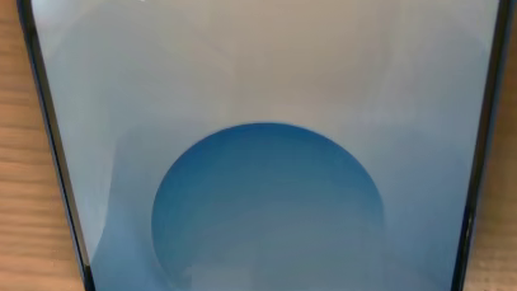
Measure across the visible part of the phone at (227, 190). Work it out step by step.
Actual size ~ 7.9 cm
Opposite edges: (62, 190), (476, 190)
Size in pixels = 476 - 62 = 414 px
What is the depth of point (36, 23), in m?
0.068
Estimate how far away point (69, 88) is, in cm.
7.2
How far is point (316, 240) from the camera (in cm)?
8.0
